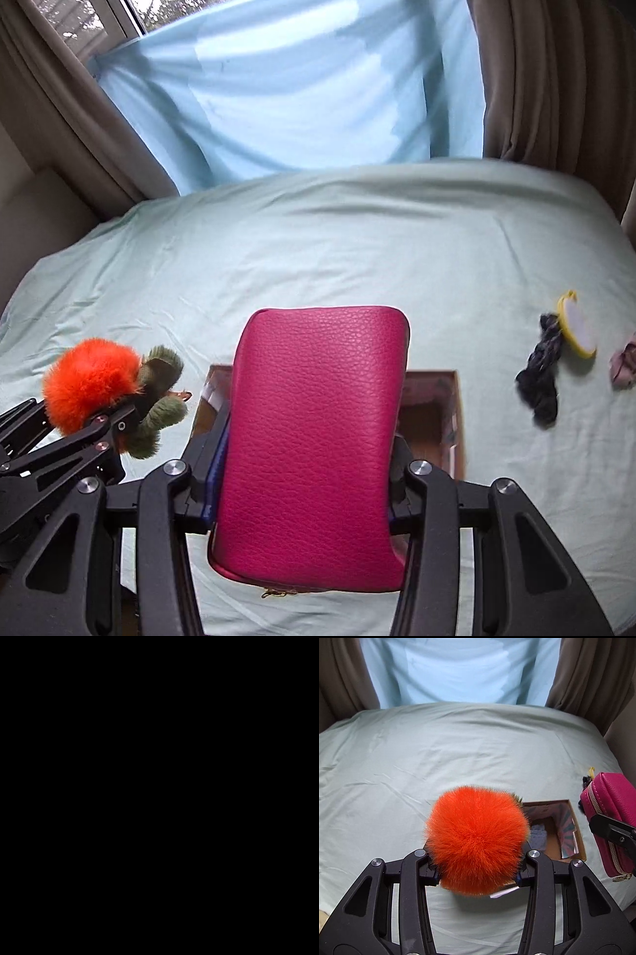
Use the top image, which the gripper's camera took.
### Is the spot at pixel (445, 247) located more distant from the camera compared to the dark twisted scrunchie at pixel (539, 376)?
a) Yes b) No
a

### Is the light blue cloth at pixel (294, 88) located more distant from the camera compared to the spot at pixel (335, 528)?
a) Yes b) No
a

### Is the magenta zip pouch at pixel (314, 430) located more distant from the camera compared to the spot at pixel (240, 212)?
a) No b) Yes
a

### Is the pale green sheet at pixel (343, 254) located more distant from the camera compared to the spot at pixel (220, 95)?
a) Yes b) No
b

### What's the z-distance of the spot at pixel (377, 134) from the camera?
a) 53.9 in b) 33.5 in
b

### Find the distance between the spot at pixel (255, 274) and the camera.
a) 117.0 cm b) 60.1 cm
b

